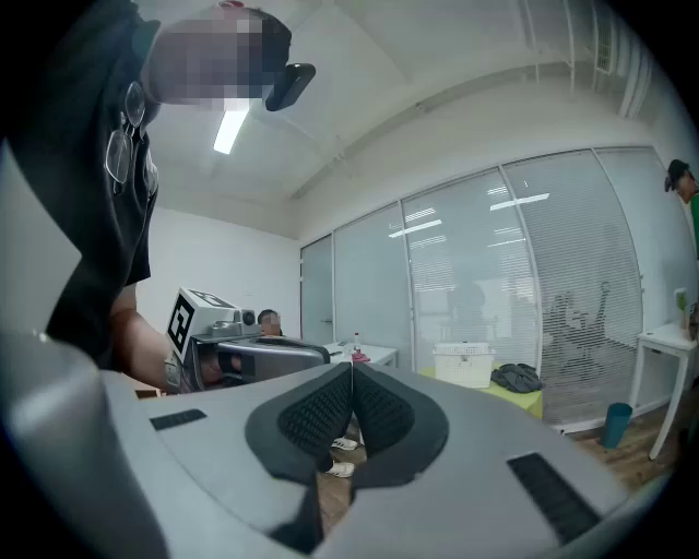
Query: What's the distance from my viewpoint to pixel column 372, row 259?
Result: Around 1885 mm.
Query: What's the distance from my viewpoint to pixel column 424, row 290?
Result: Around 1472 mm.
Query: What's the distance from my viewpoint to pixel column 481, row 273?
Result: Around 1156 mm.
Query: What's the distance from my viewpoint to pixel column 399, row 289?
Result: Around 1633 mm.
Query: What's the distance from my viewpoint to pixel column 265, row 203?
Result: Around 2629 mm.
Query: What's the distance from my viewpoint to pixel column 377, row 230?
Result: Around 1886 mm.
